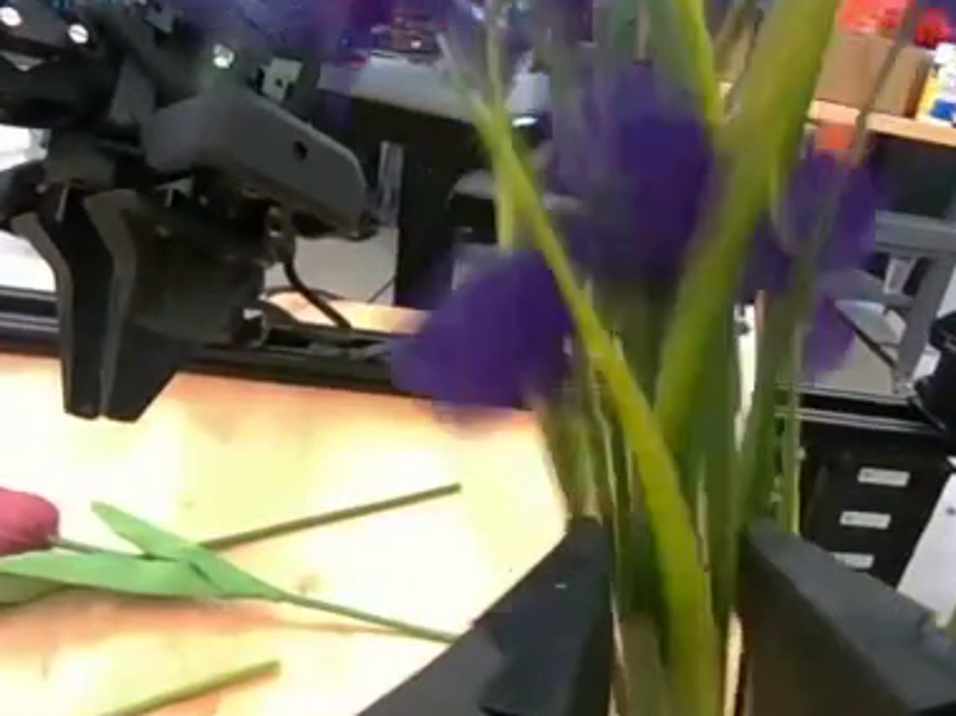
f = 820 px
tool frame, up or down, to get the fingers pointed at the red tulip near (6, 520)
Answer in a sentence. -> It's down in the gripper's frame.
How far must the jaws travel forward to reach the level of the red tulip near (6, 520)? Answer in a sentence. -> It's 228 mm.
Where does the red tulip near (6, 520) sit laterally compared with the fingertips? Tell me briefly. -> About 276 mm to the left, I think.
